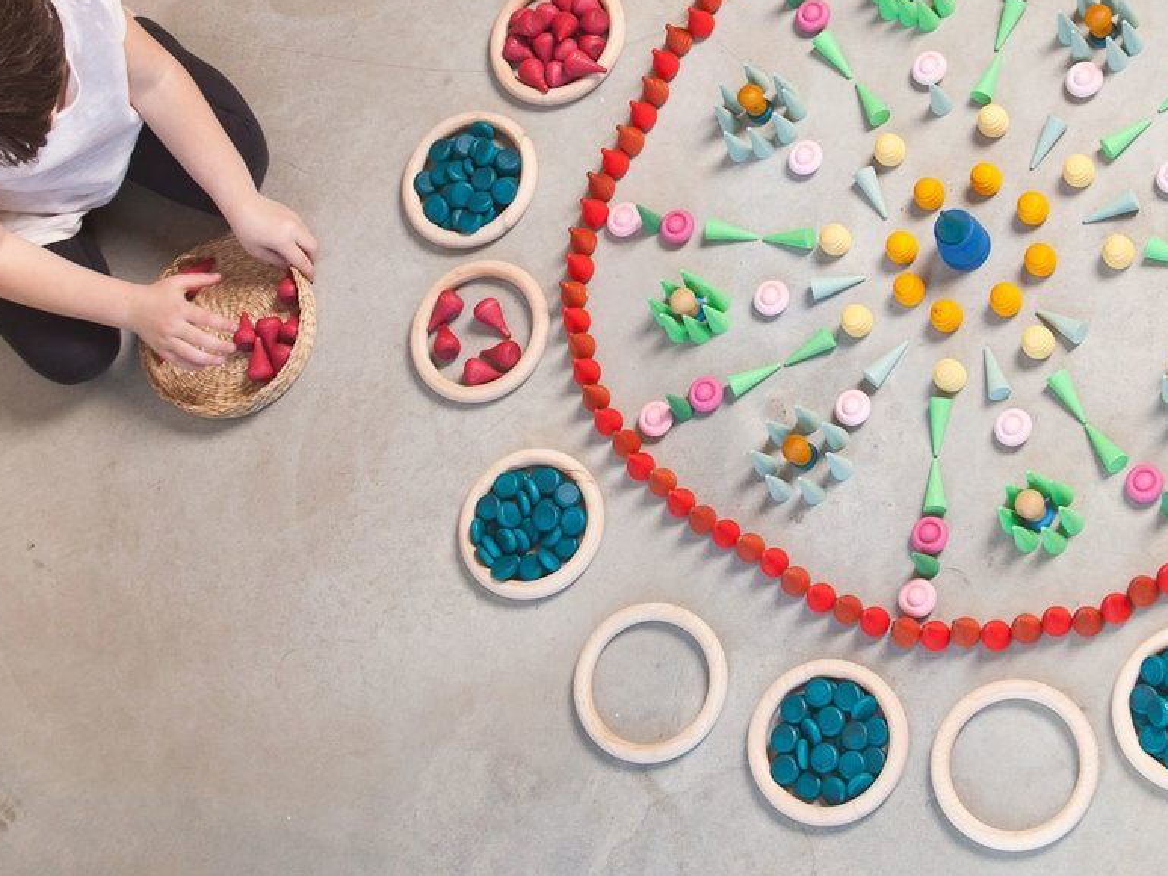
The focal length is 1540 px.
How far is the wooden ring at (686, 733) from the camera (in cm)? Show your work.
Endpoints: (650, 602), (649, 769)
Physical size ≈ 15.8 cm
Size in the image = √((650 − 649)² + (769 − 602)²) = 167 px
Depth = focal length × physical size / size in the image = 1540 × 15.8 / 167 = 145.7 cm
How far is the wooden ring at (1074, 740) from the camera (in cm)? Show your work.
Endpoints: (1014, 678), (1014, 856)
Physical size ≈ 15.8 cm
Size in the image = 856 − 678 = 178 px
Depth = focal length × physical size / size in the image = 1540 × 15.8 / 178 = 136.7 cm
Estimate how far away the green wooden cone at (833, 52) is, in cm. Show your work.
Endpoints: (822, 31), (851, 81)
Physical size ≈ 6.1 cm
Size in the image = √((851 − 822)² + (81 − 31)²) = 58 px
Depth = focal length × physical size / size in the image = 1540 × 6.1 / 58 = 162.0 cm
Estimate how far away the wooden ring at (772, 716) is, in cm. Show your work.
Endpoints: (827, 658), (827, 830)
Physical size ≈ 15.6 cm
Size in the image = 830 − 658 = 172 px
Depth = focal length × physical size / size in the image = 1540 × 15.6 / 172 = 139.7 cm
